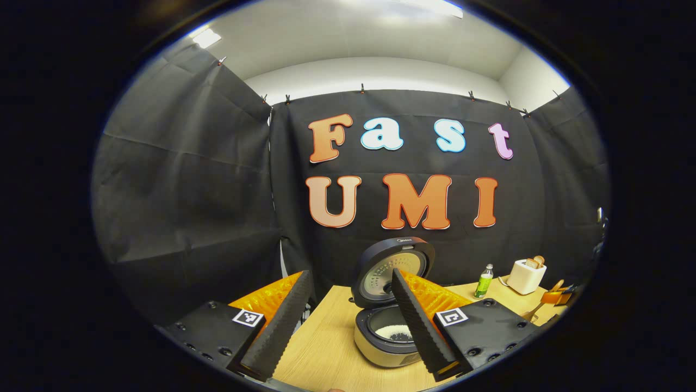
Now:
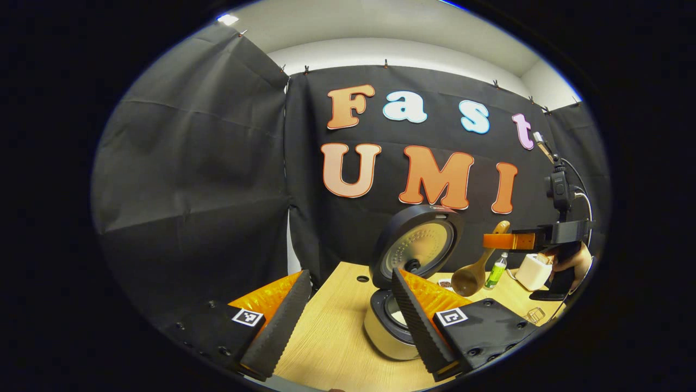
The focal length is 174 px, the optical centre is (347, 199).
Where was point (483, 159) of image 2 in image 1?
[460, 178]
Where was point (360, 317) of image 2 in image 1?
[351, 333]
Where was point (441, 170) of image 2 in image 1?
[420, 194]
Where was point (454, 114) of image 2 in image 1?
[429, 135]
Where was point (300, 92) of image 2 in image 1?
[283, 124]
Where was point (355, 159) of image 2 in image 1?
[338, 191]
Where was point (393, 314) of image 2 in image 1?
[377, 330]
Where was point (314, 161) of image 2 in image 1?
[300, 195]
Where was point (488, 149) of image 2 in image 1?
[465, 167]
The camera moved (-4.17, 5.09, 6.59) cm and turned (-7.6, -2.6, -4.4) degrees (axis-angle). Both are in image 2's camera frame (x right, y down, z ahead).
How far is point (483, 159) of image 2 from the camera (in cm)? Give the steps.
In image 1: (460, 178)
Lens distortion: too large to triangulate
Depth by eye ≈ 70.1 cm
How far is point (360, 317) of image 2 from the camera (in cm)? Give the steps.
In image 1: (351, 333)
Lens distortion: too large to triangulate
Depth by eye ≈ 44.0 cm
